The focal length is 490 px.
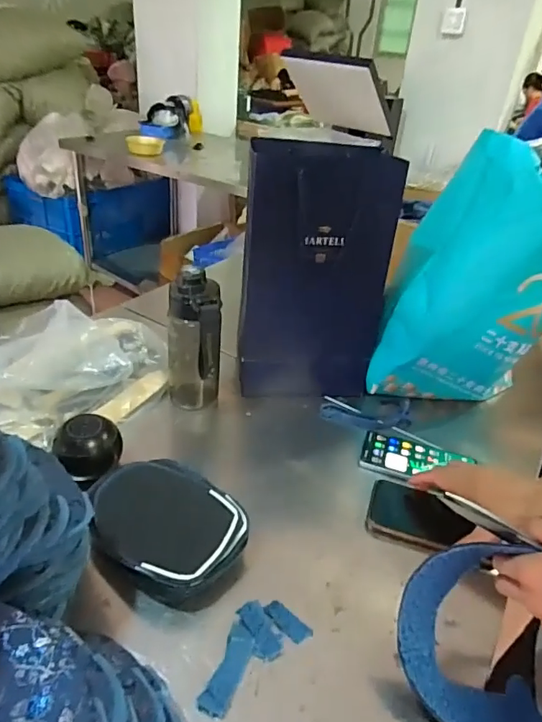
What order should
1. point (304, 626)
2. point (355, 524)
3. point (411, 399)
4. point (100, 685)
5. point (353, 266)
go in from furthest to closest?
point (411, 399) > point (353, 266) > point (355, 524) > point (304, 626) > point (100, 685)

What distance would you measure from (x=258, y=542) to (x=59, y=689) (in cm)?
27.9

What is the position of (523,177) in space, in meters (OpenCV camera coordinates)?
(0.320, -0.233, 0.619)

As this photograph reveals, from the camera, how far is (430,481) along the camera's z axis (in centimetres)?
59.5

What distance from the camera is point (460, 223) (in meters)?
0.677

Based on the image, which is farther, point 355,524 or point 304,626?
point 355,524

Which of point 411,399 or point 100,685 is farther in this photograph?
point 411,399

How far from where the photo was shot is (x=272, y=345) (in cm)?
72.4

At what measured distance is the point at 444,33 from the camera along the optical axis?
221.7cm

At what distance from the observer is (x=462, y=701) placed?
41.9 cm

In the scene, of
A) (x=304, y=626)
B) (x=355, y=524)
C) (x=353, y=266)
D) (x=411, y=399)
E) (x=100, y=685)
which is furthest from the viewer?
(x=411, y=399)

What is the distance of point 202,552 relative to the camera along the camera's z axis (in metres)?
0.490

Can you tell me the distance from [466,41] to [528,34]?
285 millimetres

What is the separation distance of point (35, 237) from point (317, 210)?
159.0 centimetres

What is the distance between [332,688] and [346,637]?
0.048 m

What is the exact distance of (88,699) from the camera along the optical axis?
306mm

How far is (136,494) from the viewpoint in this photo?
1.796 feet

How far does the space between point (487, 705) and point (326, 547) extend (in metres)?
0.202

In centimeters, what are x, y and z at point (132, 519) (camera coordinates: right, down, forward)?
(-14.8, 16.9, 51.8)

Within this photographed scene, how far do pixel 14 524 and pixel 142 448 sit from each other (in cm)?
37.9

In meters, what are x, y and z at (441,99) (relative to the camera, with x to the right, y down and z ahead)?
(0.825, -1.264, 2.355)

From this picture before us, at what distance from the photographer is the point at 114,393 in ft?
2.365

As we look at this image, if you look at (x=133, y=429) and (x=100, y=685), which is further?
(x=133, y=429)
